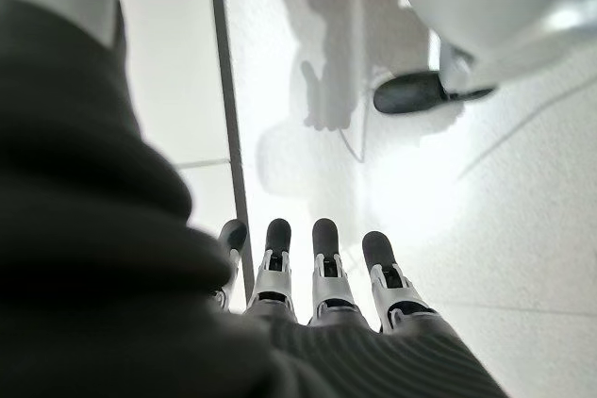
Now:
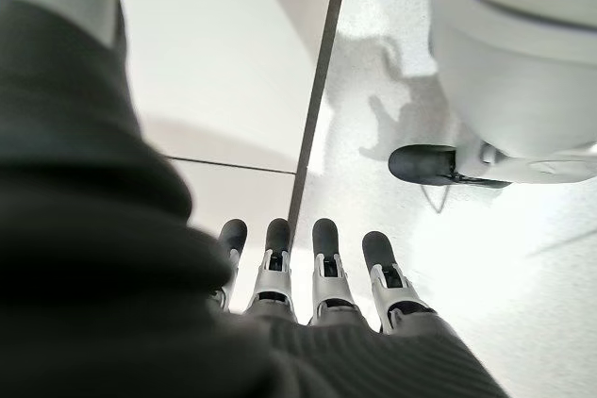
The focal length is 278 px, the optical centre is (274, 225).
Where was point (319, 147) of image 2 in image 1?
[244, 129]
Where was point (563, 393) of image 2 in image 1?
[505, 283]
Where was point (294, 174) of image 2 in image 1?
[229, 161]
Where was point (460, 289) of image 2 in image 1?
[401, 222]
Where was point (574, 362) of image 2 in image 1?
[507, 254]
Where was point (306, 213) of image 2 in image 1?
[252, 196]
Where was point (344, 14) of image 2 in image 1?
out of view
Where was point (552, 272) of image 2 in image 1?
[468, 185]
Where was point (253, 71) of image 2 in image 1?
[152, 70]
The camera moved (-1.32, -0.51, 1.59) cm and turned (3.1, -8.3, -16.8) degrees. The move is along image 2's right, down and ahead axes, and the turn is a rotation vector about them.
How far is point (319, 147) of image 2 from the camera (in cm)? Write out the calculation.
In image 1: (244, 129)
Lens distortion: small
Corrected for the turn = (244, 129) rotated by (-3.1, 8.3, 16.8) degrees = (310, 147)
Disparity in x = 310 - 319 = -9 px, too small to triangulate
Depth by eye ~ 54.2 cm
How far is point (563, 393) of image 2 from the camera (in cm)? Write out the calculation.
In image 1: (505, 283)
Lens distortion: too large to triangulate
Depth by eye ~ 39.5 cm
